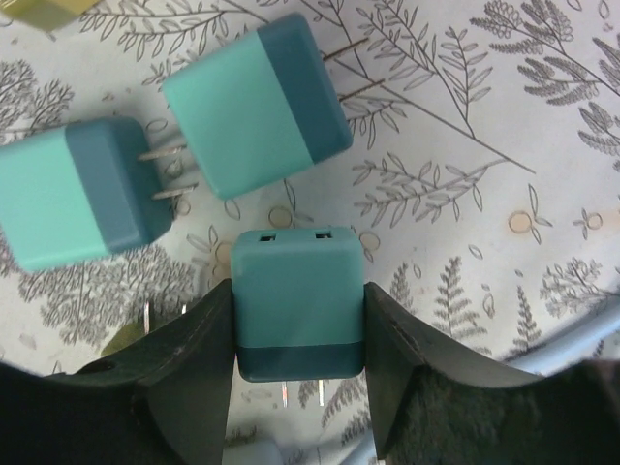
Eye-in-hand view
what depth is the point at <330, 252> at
The depth is 12.3 cm.

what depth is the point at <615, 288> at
The depth is 16.2 cm.

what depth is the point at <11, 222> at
The depth is 12.5 cm.

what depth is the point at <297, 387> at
The depth is 17.1 cm.

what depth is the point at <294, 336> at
The depth is 12.7 cm.

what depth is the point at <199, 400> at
The depth is 8.6 cm.

